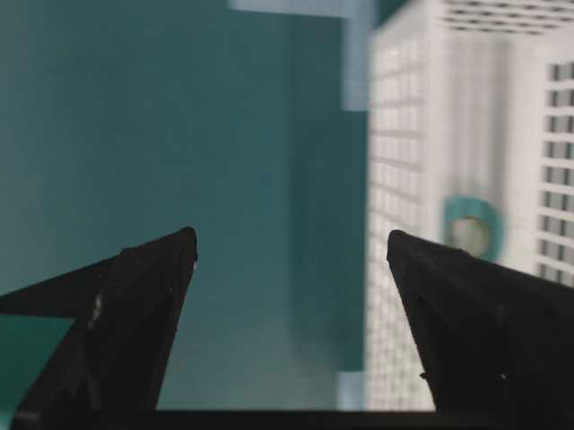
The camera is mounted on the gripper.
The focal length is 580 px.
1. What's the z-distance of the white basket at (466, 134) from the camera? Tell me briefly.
14.8 inches.
